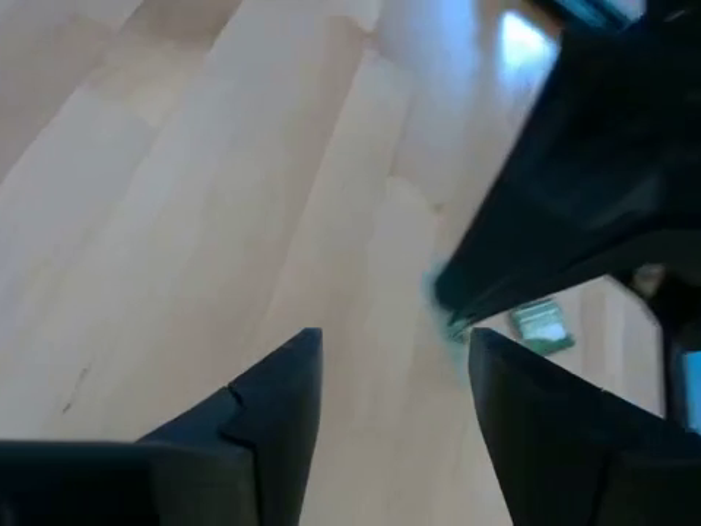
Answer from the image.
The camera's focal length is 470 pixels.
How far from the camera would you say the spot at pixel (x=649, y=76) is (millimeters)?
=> Around 118 mm.
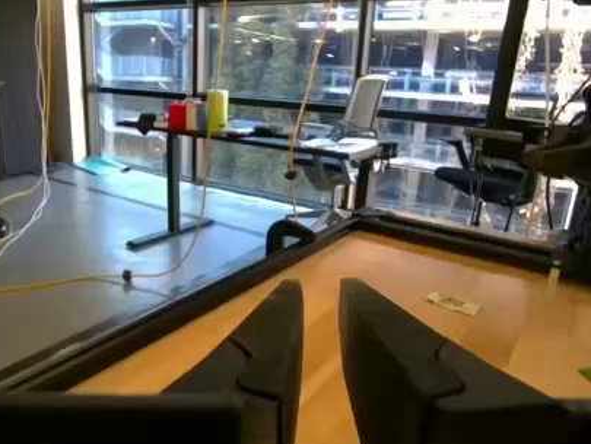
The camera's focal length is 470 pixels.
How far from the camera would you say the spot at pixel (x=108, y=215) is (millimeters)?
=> Around 3305 mm.
